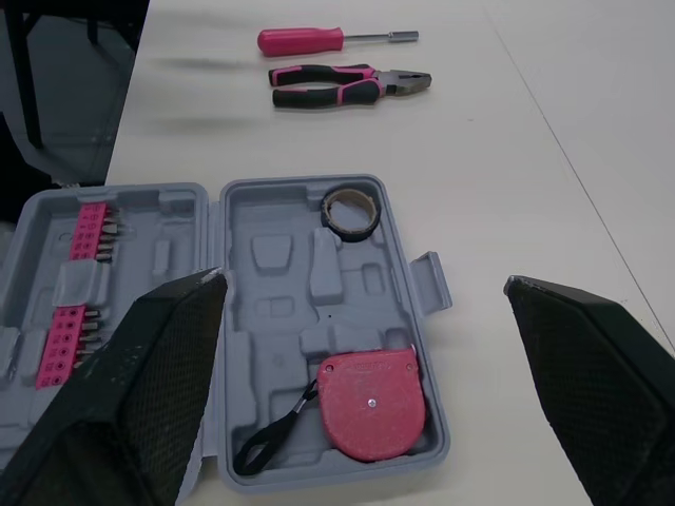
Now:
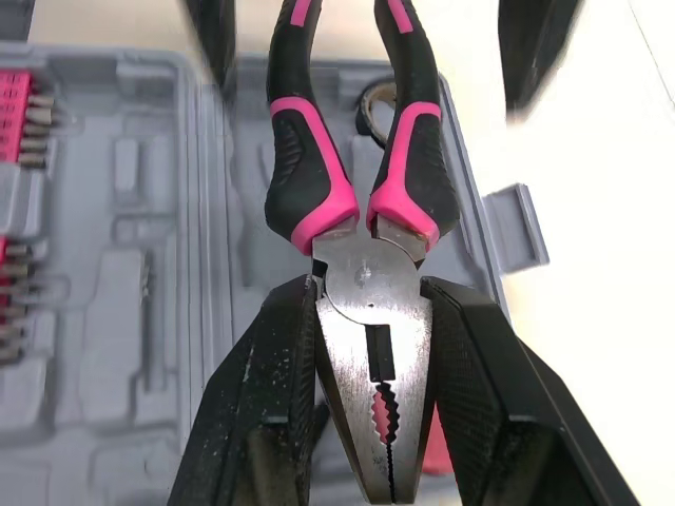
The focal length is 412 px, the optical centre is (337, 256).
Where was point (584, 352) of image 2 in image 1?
[506, 379]
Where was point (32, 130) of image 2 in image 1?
[105, 238]
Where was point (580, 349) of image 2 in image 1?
[502, 377]
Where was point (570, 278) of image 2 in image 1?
[493, 322]
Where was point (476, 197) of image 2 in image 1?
[404, 264]
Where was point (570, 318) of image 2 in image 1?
[493, 353]
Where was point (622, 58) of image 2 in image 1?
[538, 152]
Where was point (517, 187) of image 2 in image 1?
[429, 254]
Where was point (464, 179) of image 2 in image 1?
[396, 252]
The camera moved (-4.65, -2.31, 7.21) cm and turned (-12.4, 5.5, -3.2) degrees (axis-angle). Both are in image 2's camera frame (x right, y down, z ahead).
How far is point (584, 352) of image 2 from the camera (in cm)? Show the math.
In image 1: (506, 379)
Lens distortion: small
Corrected for the turn = (506, 379) rotated by (12.4, -5.5, 3.2) degrees = (451, 291)
Shift in x = 451 - 584 = -133 px
Pixels from centre = 451 - 337 = 114 px
Depth = (focal length * move right - pixels from centre * move ahead) / shift = (412 * (-4.65) - 114 * 7.21) / (-133) = (-1915.8 - 821.94) / (-133) = -2737.74 / (-133) = 20.6 cm
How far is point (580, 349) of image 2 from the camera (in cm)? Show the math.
In image 1: (502, 377)
Lens distortion: small
Corrected for the turn = (502, 377) rotated by (12.4, -5.5, 3.2) degrees = (448, 290)
Shift in x = 448 - 580 = -132 px
Pixels from centre = 448 - 337 = 111 px
Depth = (focal length * move right - pixels from centre * move ahead) / shift = (412 * (-4.65) - 111 * 7.21) / (-132) = (-1915.8 - 800.31) / (-132) = -2716.11 / (-132) = 20.6 cm
